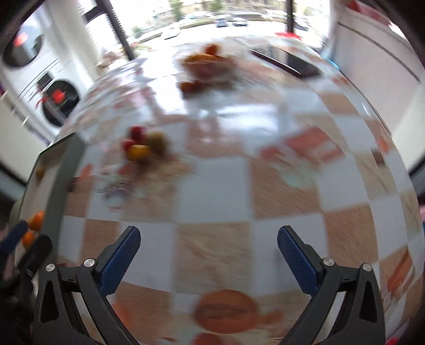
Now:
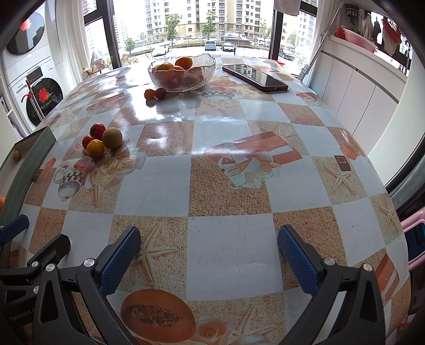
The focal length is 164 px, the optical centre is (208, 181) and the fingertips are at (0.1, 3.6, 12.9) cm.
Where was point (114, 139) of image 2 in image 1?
[157, 141]
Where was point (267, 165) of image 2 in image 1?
[315, 163]
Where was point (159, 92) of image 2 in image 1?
[195, 85]
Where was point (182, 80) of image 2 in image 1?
[215, 69]
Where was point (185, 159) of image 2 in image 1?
[237, 160]
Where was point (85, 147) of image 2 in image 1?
[125, 151]
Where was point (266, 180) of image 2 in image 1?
[315, 179]
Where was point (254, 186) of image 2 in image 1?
[305, 186]
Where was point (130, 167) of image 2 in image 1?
[183, 172]
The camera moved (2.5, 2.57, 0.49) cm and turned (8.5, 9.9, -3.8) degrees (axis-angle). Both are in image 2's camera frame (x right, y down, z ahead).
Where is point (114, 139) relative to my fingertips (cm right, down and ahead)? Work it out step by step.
Same point in image 1: (157, 141)
Lens distortion: too large to triangulate
Depth by eye ≈ 15.9 cm
Right of the camera ≈ -10.7 cm
Down from the camera ≈ -4.8 cm
From the fingertips = (right, down, depth) - fingertips = (-10.7, -4.8, 15.9) - (0.1, 3.6, 12.9) = (-10.8, -8.4, 3.0) cm
Would the fingertips close on that exact spot? no
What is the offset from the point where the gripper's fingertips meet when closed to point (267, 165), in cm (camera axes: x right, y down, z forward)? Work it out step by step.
Same point in image 1: (315, 163)
Lens distortion: significant, but it mostly cancels in the depth
Without the rotation = (315, 163) rotated by (-8.5, -9.9, 3.8) degrees = (278, 194)
Shift in y = 194 - 165 = 29 px
Pixels from centre = 194 - 181 = 13 px
Depth = (focal length × move down - pixels from centre × move ahead) / shift = (164 × 2.57 - 13 × 0.49) / 29 = (421.48 - 6.37) / 29 = 415.11 / 29 = 14.3 cm
Right of the camera ≈ 5.4 cm
Down from the camera ≈ -1.4 cm
From the fingertips = (right, down, depth) - fingertips = (5.4, -1.4, 14.3) - (0.1, 3.6, 12.9) = (5.3, -5.0, 1.4) cm
Would the fingertips close on that exact spot? no
